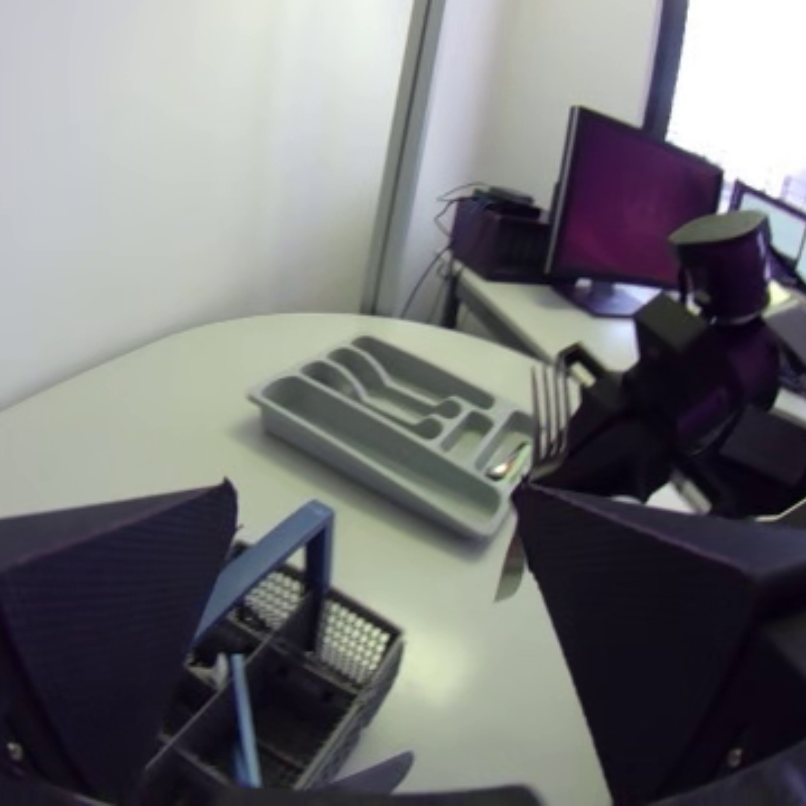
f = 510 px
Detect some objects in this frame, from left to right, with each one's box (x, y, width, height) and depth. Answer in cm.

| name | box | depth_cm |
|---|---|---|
| dark gray cutlery basket | [139, 502, 264, 302] | 34.5 |
| gray cutlery tray | [249, 336, 284, 204] | 70.8 |
| black computer monitor | [546, 107, 177, 209] | 120.5 |

